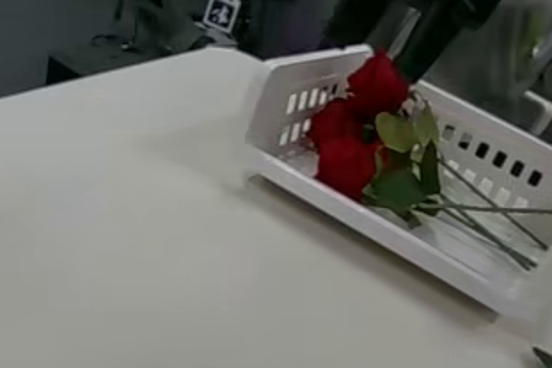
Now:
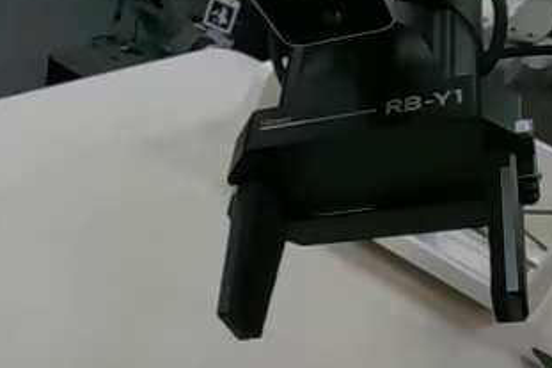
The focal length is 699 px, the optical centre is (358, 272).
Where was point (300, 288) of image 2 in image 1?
[301, 288]
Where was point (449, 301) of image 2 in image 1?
[450, 300]
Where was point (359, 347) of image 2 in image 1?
[360, 347]
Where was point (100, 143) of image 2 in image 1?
[100, 142]
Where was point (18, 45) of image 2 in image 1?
[18, 44]
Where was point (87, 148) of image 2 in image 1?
[88, 148]
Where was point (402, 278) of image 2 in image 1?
[402, 277]
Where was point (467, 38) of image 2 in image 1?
moved
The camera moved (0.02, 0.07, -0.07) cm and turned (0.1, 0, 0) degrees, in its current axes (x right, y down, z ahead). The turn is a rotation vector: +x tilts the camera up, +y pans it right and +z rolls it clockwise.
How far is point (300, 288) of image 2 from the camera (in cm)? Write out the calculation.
In image 1: (301, 288)
Lens distortion: small
With the camera's turn undone = (301, 288) rotated by (-0.1, 0, 0) degrees = (301, 289)
Disparity in x = 301 − 300 = 1 px, too small to triangulate
Depth ≈ 62.3 cm
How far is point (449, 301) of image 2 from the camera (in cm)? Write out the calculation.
In image 1: (450, 300)
Lens distortion: small
With the camera's turn undone = (450, 300) rotated by (-0.1, 0, 0) degrees = (450, 301)
Disparity in x = 450 − 449 = 1 px, too small to triangulate
Depth ≈ 69.4 cm
